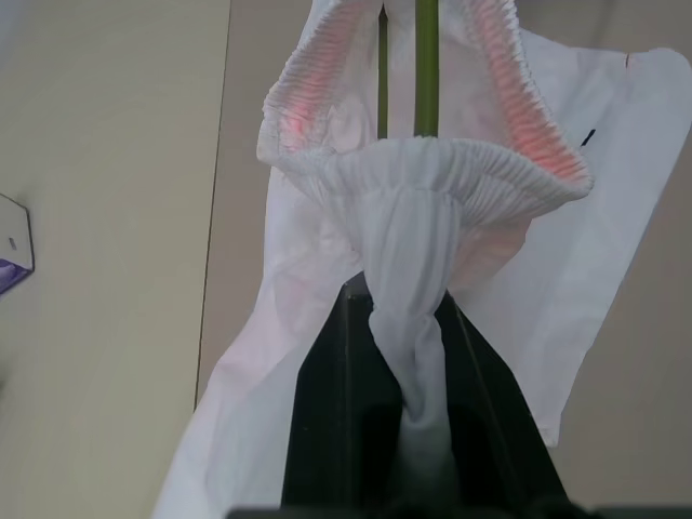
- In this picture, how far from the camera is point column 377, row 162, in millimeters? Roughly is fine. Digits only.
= 62
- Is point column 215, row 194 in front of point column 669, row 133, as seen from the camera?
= No.
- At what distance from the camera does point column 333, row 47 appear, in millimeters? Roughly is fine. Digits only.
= 118
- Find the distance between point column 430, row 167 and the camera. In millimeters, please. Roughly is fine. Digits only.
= 61
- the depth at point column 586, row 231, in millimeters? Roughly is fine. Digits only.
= 230
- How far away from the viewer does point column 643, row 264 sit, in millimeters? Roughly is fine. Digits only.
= 217
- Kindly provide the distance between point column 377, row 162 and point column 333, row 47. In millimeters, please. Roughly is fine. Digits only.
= 72
